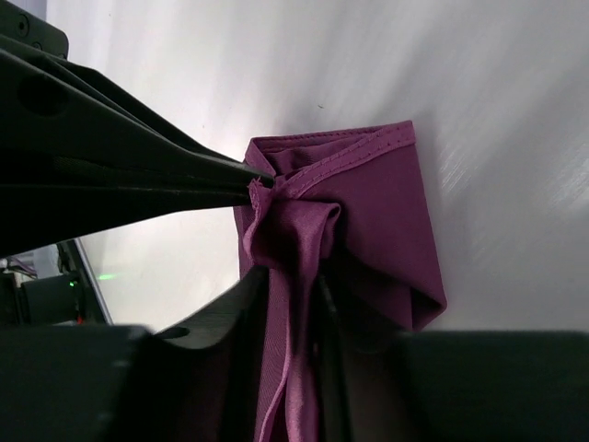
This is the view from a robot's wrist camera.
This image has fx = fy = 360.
* **napkin position in the image:** (386, 212)
